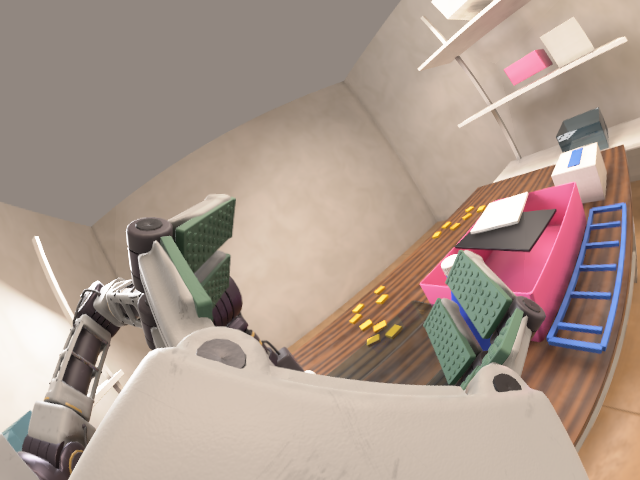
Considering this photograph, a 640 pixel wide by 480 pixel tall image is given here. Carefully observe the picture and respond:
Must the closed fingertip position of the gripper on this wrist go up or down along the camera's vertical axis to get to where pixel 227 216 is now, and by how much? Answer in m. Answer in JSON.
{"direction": "up", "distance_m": 0.025}

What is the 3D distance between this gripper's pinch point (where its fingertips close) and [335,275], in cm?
321.3

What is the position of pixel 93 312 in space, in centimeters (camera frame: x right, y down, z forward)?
(-46.3, 14.8, 37.7)

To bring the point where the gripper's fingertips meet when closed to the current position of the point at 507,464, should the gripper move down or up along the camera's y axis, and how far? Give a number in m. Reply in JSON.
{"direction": "down", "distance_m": 0.018}

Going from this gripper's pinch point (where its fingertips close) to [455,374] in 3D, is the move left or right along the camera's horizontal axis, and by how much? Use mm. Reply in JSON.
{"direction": "right", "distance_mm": 50}

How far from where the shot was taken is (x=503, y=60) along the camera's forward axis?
1595mm

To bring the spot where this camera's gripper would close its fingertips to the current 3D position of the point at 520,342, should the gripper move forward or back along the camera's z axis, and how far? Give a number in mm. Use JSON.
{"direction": "back", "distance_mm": 73}

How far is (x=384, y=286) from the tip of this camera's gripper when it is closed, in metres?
1.093

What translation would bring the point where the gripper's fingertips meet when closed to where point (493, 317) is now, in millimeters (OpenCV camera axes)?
(57, 15, -45)

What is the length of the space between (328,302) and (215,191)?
6.453 ft

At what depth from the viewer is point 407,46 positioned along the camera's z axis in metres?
2.341

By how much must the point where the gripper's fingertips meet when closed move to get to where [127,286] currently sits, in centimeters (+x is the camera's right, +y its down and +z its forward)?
(-35.0, 6.7, 24.0)

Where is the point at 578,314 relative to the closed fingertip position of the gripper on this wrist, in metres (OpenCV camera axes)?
(0.532, 0.141, 0.210)

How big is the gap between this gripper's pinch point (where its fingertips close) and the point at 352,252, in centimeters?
330.1

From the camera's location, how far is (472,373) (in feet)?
0.266

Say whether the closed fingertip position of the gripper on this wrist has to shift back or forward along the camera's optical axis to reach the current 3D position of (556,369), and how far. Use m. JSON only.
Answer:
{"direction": "forward", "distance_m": 0.165}

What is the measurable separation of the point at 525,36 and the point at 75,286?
4521 millimetres

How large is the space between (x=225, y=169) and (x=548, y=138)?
3599mm

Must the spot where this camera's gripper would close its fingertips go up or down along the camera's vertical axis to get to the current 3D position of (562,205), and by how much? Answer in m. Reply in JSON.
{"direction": "up", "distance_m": 0.123}

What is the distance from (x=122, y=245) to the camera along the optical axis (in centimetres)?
253.2
